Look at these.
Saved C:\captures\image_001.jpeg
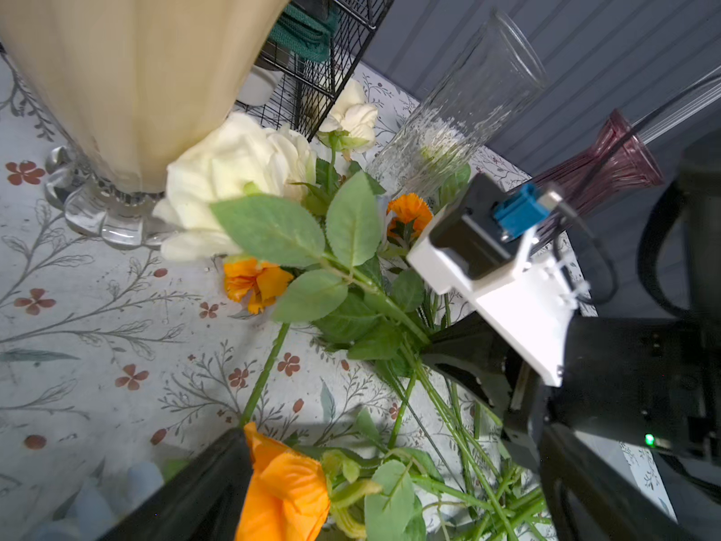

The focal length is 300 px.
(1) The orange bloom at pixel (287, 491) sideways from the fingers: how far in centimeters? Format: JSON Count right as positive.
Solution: {"right_cm": -5.0}
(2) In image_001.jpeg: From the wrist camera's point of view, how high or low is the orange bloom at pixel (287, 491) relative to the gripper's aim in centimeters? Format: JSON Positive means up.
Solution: {"up_cm": -6.6}
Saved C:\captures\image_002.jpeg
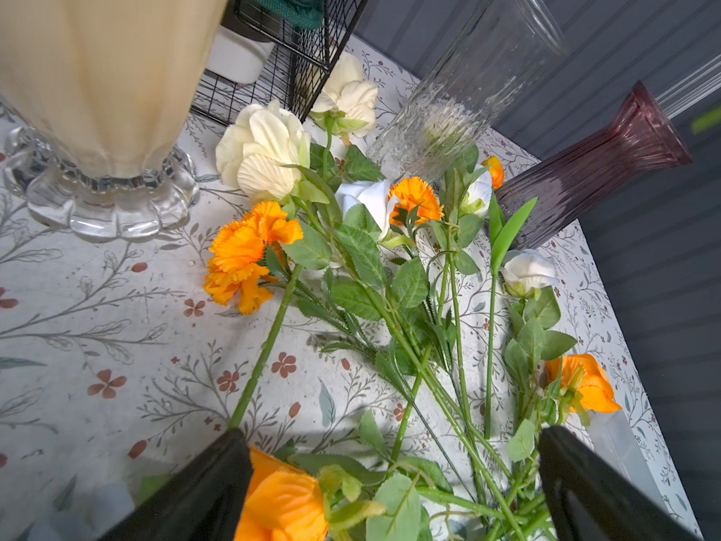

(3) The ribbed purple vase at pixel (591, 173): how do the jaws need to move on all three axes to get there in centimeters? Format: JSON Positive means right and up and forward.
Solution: {"right_cm": 23.2, "up_cm": 2.4, "forward_cm": 29.8}
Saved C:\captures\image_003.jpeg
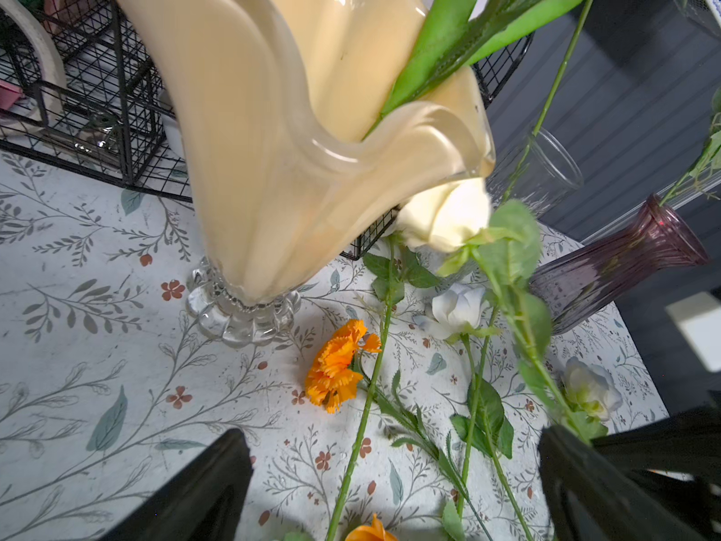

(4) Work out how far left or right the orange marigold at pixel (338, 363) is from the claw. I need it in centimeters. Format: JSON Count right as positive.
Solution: {"right_cm": -4.3}
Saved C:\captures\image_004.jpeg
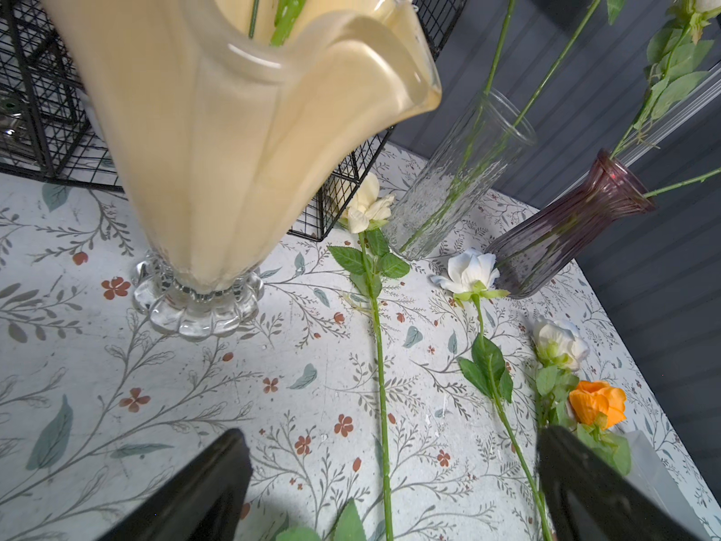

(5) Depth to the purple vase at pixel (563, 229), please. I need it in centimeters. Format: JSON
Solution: {"estimate_cm": 42.2}
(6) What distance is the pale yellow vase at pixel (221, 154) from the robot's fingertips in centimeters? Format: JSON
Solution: {"estimate_cm": 11.1}
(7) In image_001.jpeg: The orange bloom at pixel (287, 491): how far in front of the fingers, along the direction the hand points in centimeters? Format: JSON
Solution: {"estimate_cm": 2.2}
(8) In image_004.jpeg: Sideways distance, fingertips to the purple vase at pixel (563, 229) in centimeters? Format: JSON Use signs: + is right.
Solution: {"right_cm": 24.1}
